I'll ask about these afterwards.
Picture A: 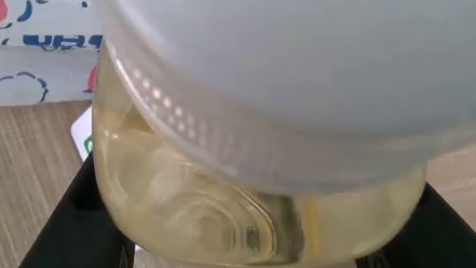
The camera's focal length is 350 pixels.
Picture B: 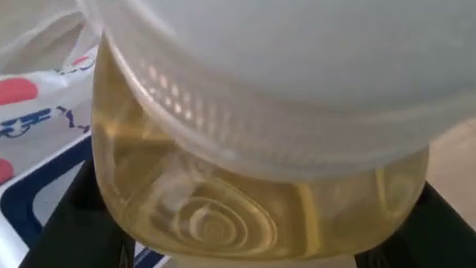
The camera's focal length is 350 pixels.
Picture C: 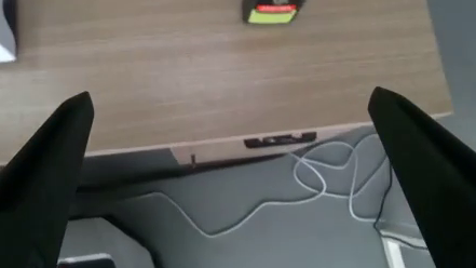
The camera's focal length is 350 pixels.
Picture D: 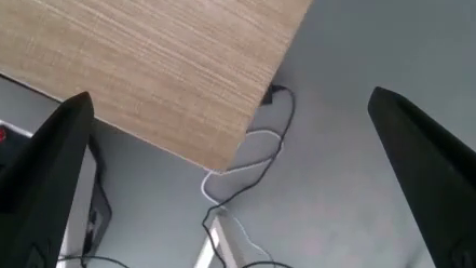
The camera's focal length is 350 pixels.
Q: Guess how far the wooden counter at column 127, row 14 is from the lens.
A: roughly 26.9 centimetres
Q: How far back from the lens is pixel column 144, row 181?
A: roughly 103.2 centimetres
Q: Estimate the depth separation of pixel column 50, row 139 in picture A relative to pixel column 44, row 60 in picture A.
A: roughly 4.3 centimetres
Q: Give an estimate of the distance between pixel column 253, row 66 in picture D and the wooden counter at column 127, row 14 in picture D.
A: roughly 11.1 centimetres
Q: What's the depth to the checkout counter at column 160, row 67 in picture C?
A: roughly 41.3 centimetres
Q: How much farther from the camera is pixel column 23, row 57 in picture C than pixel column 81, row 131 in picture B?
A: 18.2 centimetres
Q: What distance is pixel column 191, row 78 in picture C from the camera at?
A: roughly 41.7 centimetres
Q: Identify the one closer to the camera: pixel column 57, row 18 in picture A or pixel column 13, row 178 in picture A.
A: pixel column 57, row 18 in picture A
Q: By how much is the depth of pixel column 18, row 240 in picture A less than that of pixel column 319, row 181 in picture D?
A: 95.1 centimetres
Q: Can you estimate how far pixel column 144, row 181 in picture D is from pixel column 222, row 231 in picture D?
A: roughly 28.0 centimetres
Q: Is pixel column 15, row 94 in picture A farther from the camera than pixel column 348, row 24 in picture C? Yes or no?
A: no
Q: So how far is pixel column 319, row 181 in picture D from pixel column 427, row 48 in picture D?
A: roughly 53.3 centimetres
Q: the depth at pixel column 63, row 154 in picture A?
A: roughly 22.5 centimetres
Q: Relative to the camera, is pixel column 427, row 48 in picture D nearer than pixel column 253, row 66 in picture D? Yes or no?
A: no
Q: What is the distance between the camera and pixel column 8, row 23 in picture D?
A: roughly 25.1 centimetres
